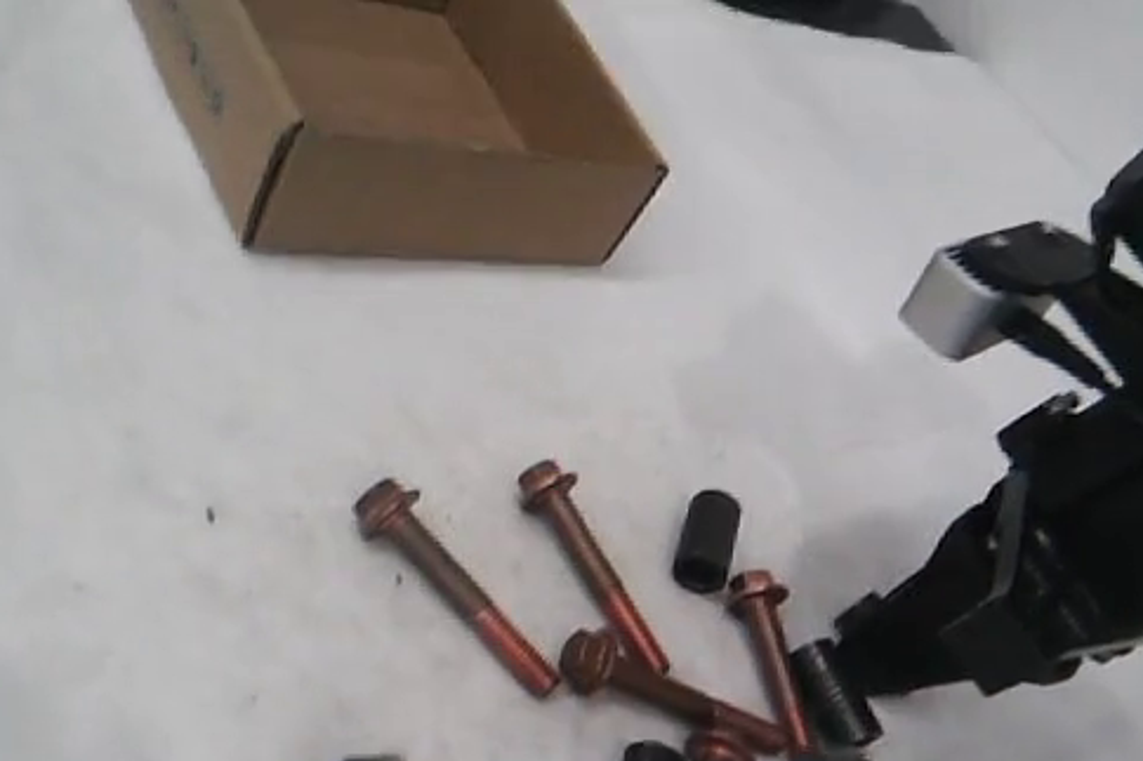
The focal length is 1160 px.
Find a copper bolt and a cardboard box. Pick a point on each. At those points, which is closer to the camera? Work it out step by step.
Copper bolt: at (385, 512), depth ≈ 30.9 cm
Cardboard box: at (401, 163), depth ≈ 35.6 cm
Comparison: 30.9 < 35.6
Closer to the camera: copper bolt
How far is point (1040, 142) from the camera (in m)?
0.790
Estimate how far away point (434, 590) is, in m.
0.319
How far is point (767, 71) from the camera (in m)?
0.641
